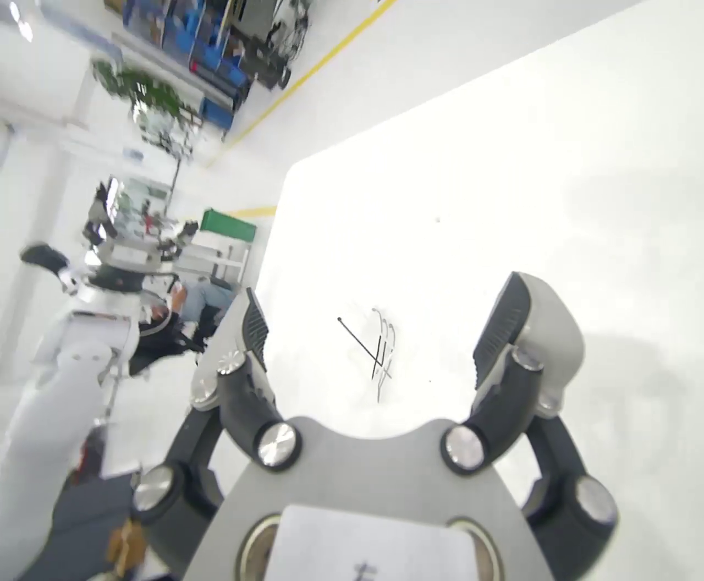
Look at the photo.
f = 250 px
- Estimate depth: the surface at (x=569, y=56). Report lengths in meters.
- 0.226 m
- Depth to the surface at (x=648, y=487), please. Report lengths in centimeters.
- 14.7 cm
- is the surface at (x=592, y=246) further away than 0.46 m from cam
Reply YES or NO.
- NO
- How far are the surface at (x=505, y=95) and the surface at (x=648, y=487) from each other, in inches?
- 13.5 in
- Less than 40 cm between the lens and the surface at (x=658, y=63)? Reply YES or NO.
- YES
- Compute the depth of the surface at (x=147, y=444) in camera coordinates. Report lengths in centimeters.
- 370.5 cm
